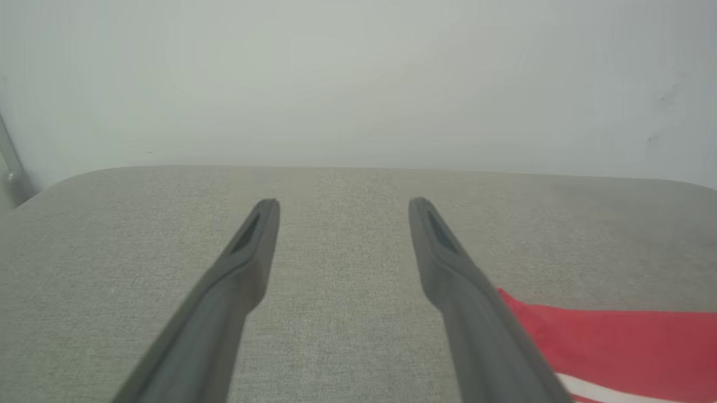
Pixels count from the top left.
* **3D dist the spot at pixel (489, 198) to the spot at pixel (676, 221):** 24.7cm
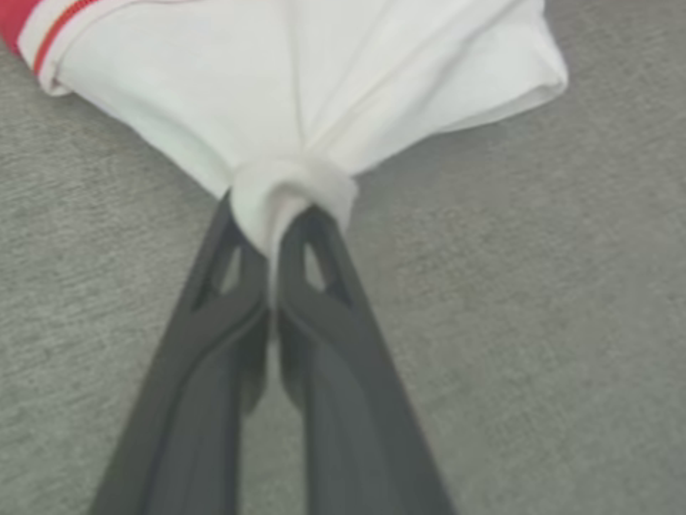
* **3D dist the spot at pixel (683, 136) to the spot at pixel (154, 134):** 15.5cm
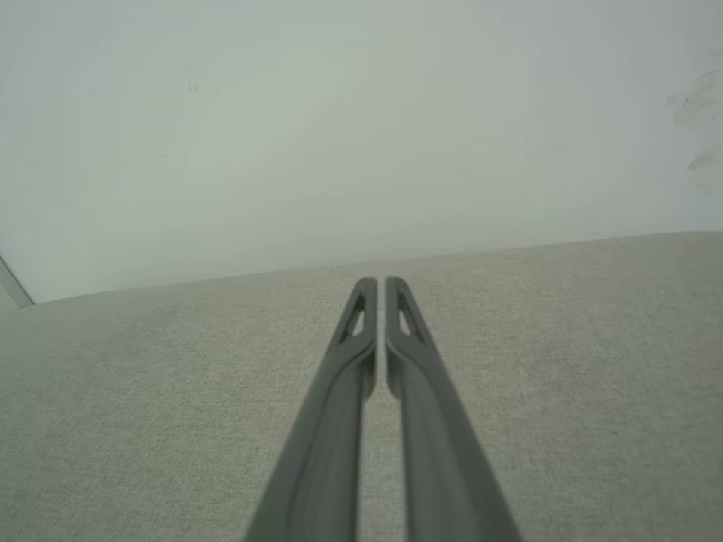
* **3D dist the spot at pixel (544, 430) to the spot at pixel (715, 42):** 57.5cm
